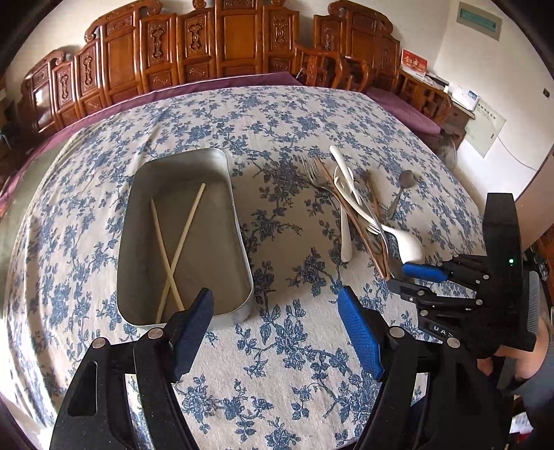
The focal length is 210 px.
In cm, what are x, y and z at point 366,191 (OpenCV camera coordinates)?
(14.1, -7.0, 31.0)

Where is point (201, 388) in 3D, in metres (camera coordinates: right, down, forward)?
(-0.070, 0.142, 0.151)

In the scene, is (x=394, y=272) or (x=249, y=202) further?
(x=249, y=202)

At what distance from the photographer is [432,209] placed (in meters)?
0.309

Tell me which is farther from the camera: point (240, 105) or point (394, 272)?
point (240, 105)

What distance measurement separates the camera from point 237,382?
159mm

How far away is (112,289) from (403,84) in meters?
1.801

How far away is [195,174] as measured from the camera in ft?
0.898

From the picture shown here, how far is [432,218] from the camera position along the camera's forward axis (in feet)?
0.974

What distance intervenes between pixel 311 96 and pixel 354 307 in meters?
0.622

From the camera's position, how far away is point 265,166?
32.0 cm

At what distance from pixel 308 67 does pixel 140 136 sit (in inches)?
35.98

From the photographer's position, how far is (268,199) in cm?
28.1

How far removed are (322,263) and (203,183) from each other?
7.57 inches

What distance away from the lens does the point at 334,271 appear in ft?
0.757

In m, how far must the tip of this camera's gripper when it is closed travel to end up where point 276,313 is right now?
0.082

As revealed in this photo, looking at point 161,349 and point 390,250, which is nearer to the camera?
point 161,349

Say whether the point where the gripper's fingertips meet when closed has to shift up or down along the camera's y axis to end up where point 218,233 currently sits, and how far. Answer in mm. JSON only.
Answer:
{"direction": "up", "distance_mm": 37}

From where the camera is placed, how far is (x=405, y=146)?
16.77 inches

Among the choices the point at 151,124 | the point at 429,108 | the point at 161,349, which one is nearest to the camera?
the point at 161,349

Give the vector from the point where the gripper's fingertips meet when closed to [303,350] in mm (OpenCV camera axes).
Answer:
(26, 75, 51)

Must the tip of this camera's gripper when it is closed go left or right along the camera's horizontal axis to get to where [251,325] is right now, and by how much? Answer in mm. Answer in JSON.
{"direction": "left", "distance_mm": 24}

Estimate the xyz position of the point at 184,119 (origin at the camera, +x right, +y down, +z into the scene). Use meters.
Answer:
(-0.211, -0.265, 0.402)

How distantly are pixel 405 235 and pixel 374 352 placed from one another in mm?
215

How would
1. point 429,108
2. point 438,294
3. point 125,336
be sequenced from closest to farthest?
point 125,336
point 438,294
point 429,108

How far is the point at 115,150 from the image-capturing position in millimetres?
338

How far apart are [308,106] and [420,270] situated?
18.47 inches
